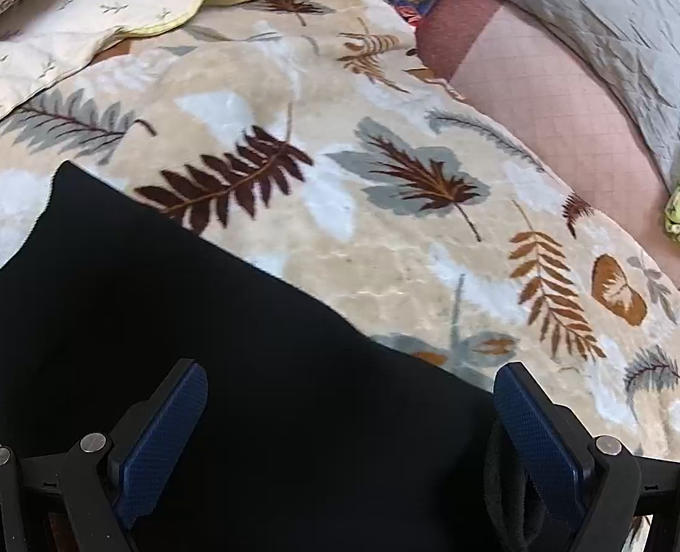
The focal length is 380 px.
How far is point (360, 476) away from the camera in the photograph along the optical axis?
0.506 feet

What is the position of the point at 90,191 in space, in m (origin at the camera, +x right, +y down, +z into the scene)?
(-0.119, -0.040, 0.148)

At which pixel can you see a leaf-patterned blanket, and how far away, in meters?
[387,210], 0.280 meters

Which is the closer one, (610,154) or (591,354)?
(591,354)

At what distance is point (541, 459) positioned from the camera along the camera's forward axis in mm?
75

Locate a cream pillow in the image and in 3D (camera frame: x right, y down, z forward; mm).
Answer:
(79, 32), at (-230, -211, 220)

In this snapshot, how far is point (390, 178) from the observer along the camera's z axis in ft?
1.004

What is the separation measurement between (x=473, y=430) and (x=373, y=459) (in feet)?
0.217

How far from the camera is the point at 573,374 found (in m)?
0.275

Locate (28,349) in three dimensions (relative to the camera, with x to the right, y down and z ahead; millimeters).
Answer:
(-128, 31, 115)

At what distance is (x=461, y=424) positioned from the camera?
189 millimetres

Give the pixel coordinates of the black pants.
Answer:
[184,357]

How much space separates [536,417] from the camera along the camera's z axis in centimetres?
8.1

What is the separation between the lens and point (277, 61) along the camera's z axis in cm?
26.2

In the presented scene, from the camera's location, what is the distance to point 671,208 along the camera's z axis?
1.496 ft

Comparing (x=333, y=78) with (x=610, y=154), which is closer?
(x=333, y=78)

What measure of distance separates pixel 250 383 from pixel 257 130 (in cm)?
18.5

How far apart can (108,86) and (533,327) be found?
398 mm

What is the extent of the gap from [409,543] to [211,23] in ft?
1.581

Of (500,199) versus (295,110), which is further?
(500,199)
